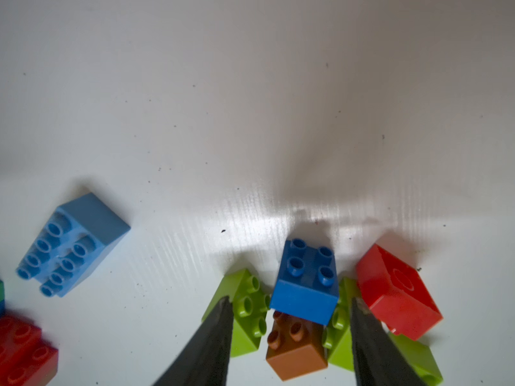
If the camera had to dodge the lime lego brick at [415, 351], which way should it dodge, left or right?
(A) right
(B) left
(B) left
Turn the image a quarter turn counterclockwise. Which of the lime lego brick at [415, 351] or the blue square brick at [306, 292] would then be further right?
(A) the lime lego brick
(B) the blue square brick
(A) the lime lego brick
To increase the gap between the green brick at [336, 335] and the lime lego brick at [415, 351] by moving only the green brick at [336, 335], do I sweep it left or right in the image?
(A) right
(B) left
(B) left
